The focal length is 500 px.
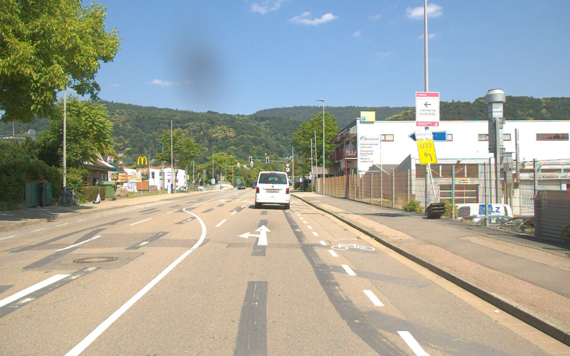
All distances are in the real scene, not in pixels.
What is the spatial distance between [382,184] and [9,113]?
17.7 m

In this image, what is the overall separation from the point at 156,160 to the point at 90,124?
35.0 metres

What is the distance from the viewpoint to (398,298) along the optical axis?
22.4ft

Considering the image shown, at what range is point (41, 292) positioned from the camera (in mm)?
7068

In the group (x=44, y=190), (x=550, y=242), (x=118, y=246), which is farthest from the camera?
(x=44, y=190)

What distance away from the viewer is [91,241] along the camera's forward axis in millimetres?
13707

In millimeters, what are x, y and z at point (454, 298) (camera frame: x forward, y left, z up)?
(6987, -2374, -1616)

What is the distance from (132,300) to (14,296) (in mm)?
1866

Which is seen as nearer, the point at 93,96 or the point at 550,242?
the point at 550,242

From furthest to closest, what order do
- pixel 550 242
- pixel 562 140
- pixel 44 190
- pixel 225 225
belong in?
pixel 562 140
pixel 44 190
pixel 225 225
pixel 550 242

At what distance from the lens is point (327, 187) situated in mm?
49364

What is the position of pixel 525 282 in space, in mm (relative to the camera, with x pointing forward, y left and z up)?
(7405, -3583, -1488)

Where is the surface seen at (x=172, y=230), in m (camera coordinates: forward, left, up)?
(15.88, 3.57, -1.60)

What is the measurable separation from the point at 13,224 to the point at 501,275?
59.8 ft

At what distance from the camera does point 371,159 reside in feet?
115

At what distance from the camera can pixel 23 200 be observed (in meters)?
25.1

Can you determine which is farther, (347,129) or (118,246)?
(347,129)

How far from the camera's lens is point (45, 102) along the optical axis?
702 inches

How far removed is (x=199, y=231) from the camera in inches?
621

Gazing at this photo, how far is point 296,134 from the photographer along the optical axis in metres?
73.8

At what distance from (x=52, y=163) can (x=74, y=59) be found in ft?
50.4

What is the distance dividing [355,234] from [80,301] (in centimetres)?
991

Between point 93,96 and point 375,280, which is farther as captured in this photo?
point 93,96
